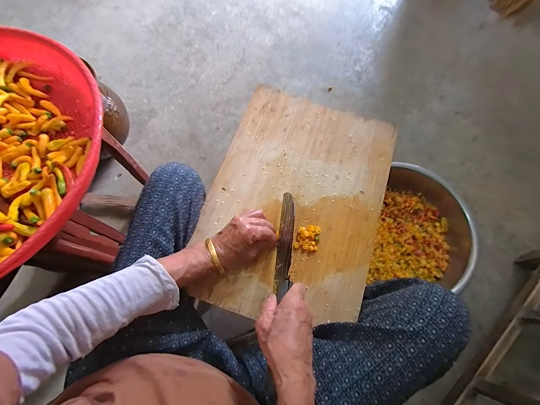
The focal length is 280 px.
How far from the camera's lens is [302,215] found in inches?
20.06

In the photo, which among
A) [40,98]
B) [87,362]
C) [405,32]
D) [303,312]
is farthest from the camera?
[405,32]

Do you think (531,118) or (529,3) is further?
(529,3)

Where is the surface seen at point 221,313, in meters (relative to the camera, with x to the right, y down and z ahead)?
(-0.131, 0.296, 0.736)

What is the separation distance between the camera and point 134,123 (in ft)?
3.079

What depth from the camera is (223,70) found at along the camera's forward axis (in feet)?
3.276

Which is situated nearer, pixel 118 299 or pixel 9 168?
pixel 118 299

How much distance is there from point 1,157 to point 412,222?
0.912 m

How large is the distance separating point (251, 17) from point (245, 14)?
3.1 centimetres

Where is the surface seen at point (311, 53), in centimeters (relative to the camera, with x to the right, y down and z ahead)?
(15.8, -56.2, 103.9)

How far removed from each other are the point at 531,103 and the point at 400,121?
1.775 feet

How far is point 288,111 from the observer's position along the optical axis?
587 mm

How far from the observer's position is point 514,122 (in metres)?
0.982

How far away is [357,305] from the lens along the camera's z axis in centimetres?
45.8

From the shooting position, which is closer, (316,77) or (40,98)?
(40,98)

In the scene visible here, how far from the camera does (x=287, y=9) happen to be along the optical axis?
3.641ft

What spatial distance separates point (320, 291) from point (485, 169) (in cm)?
79.8

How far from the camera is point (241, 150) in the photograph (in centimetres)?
54.9

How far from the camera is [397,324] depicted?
13.88 inches

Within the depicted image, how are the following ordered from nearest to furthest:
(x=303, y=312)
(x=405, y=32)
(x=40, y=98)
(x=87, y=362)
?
(x=303, y=312)
(x=87, y=362)
(x=40, y=98)
(x=405, y=32)

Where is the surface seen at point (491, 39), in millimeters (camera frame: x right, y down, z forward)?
(908, -666, 1128)

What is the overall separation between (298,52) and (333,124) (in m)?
0.609

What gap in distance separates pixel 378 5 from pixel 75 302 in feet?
4.614
